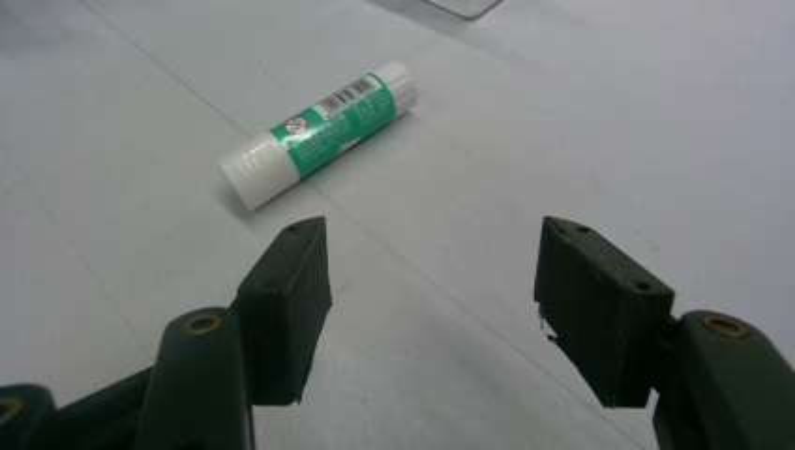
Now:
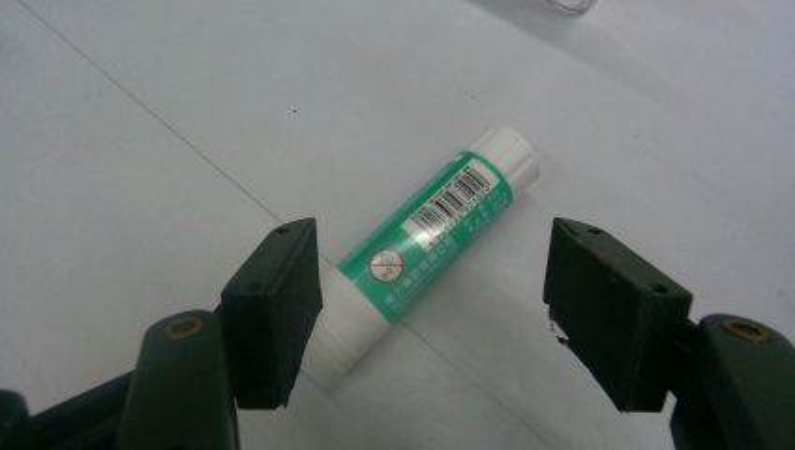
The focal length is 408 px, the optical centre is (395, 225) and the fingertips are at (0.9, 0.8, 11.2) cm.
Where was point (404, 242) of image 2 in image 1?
[310, 114]
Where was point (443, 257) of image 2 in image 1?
[338, 127]
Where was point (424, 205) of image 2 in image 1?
[329, 96]
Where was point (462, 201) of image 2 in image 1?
[354, 95]
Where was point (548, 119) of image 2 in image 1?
[439, 75]
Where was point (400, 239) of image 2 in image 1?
[308, 113]
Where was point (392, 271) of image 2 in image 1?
[299, 128]
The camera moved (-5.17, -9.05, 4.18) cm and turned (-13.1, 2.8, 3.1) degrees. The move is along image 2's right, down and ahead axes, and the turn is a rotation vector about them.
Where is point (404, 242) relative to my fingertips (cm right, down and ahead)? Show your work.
In image 1: (310, 114)
Lens distortion: small
Without the rotation = (310, 114) rotated by (13.1, -2.8, -3.1) degrees = (270, 9)
Disparity in y = 9 - 242 = -233 px
Pixels from centre = 9 - 225 = -216 px
Depth = (focal length × move down - pixels from centre × move ahead) / disparity = (408 × (-9.05) - (-216) × 4.18) / (-233) = (-3692.4 - (-902.88)) / (-233) = -2789.52 / (-233) = 12.0 cm
Right of the camera = (x - centre x) × depth / focal length = (404 - 395) × 12.0 / 408 = 0.3 cm
Down from the camera = (y - centre y) × depth / focal length = (242 - 225) × 12.0 / 408 = 0.5 cm
Offset = (right, down, depth) - fingertips = (0.3, 0.5, 12.0) - (0.9, 0.8, 11.2) = (-0.6, -0.3, 0.8) cm
If I closed now, would that point be between the fingertips? maybe
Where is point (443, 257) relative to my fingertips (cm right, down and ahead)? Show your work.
In image 1: (338, 127)
Lens distortion: small
Without the rotation = (338, 127) rotated by (13.1, -2.8, -3.1) degrees = (303, 24)
Disparity in y = 24 - 257 = -233 px
Pixels from centre = 24 - 225 = -201 px
Depth = (focal length × move down - pixels from centre × move ahead) / disparity = (408 × (-9.05) - (-201) × 4.18) / (-233) = (-3692.4 - (-840.18)) / (-233) = -2852.22 / (-233) = 12.2 cm
Right of the camera = (x - centre x) × depth / focal length = (443 - 395) × 12.2 / 408 = 1.4 cm
Down from the camera = (y - centre y) × depth / focal length = (257 - 225) × 12.2 / 408 = 1.0 cm
Offset = (right, down, depth) - fingertips = (1.4, 1.0, 12.2) - (0.9, 0.8, 11.2) = (0.5, 0.2, 1.0) cm
If I closed now, would that point be between the fingertips? maybe
